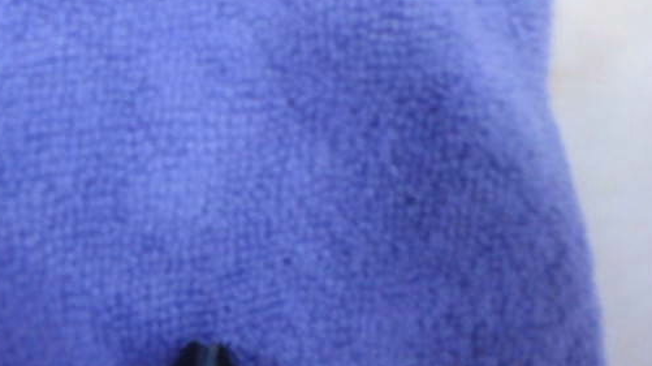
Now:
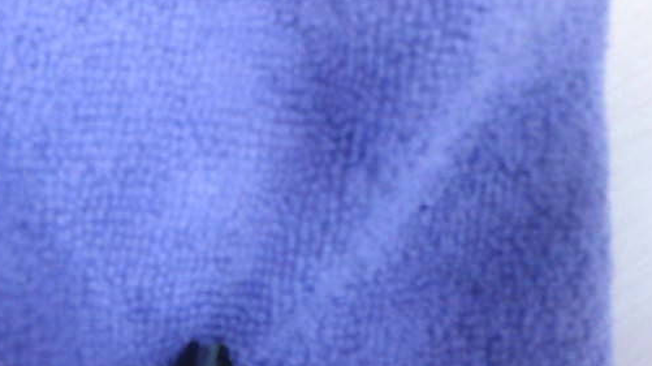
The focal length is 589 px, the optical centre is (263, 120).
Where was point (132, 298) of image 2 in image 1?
moved
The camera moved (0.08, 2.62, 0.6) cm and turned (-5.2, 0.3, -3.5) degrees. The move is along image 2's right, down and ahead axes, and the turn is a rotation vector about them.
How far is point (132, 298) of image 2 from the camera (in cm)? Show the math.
Match in image 1: it moved, so can't triangulate
Estimated depth ≈ 9.0 cm
